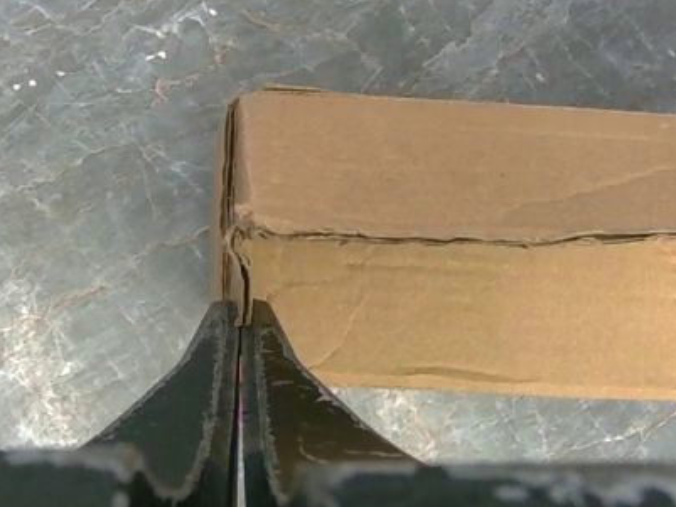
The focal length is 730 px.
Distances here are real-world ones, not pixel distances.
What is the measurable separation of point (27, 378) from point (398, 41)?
9.26 inches

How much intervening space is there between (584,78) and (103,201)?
0.244 meters

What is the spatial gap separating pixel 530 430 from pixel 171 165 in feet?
0.711

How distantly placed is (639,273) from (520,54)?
211mm

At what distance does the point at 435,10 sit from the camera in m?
0.359

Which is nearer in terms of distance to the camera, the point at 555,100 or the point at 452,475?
the point at 452,475

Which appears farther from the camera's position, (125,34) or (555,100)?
(555,100)

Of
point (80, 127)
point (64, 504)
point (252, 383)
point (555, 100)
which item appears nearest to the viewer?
point (64, 504)

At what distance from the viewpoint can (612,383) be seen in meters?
0.187

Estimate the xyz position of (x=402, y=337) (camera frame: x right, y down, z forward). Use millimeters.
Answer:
(14, 20, 174)

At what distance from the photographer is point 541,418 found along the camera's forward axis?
0.374 m

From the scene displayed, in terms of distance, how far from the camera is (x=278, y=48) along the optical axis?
0.341 meters

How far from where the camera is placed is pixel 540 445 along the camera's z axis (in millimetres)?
375

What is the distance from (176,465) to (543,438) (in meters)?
0.332

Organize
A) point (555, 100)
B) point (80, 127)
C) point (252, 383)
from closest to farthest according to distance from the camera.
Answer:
point (252, 383), point (80, 127), point (555, 100)

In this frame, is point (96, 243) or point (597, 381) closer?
point (597, 381)

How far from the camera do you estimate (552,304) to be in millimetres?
182

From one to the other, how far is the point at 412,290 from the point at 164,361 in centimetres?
18.9

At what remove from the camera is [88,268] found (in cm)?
32.3

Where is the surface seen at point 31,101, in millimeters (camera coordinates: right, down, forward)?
(-140, -69, 315)

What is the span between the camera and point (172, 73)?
0.330 metres

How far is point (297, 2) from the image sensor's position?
0.343m

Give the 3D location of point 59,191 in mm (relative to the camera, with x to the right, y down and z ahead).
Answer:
(-127, -28, 319)
